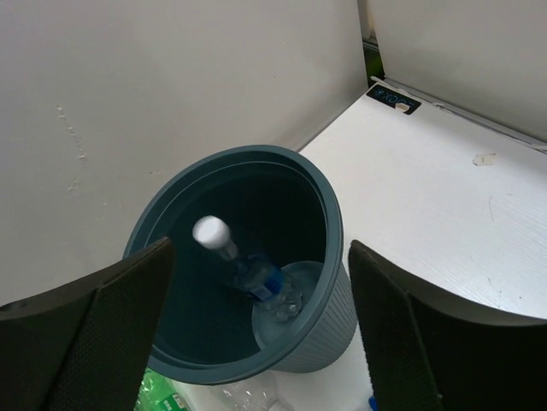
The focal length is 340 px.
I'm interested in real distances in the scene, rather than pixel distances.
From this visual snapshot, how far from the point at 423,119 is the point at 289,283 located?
0.384 meters

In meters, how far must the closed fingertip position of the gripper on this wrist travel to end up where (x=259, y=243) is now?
0.280

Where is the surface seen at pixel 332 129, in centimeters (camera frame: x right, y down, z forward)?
(11.7, -16.0, 66.3)

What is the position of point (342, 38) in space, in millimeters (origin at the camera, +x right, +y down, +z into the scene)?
(127, -319, 618)

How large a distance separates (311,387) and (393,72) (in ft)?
1.900

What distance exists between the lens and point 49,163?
45.4 cm

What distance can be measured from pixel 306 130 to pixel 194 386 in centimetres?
51.9

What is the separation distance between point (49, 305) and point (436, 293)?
99 millimetres

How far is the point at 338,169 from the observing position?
608 mm

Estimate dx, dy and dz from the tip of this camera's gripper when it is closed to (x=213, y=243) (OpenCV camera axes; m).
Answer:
(-0.056, 0.017, 0.194)

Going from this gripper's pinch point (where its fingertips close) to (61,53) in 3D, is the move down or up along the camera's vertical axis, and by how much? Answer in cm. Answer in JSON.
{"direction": "up", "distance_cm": 20.2}

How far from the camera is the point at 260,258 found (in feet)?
1.324

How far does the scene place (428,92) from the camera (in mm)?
613

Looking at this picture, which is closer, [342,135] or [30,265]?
[30,265]

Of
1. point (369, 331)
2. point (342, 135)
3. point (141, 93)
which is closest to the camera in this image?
point (369, 331)

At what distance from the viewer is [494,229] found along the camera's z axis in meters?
0.453

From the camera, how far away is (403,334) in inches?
3.46

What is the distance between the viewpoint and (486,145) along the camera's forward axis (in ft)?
1.705

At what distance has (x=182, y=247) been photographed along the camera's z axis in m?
0.398

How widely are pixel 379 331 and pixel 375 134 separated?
0.560 metres

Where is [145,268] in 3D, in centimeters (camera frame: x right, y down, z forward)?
(-4.7, 2.1, 12.2)

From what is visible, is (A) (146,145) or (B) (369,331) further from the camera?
(A) (146,145)

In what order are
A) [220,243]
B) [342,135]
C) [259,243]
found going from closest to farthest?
1. [220,243]
2. [259,243]
3. [342,135]

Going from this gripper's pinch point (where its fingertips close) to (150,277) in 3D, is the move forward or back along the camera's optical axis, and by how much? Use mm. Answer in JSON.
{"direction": "back", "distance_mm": 22}

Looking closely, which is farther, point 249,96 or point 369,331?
point 249,96

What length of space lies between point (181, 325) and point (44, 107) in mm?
319

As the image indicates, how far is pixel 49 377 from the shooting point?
2.79 inches
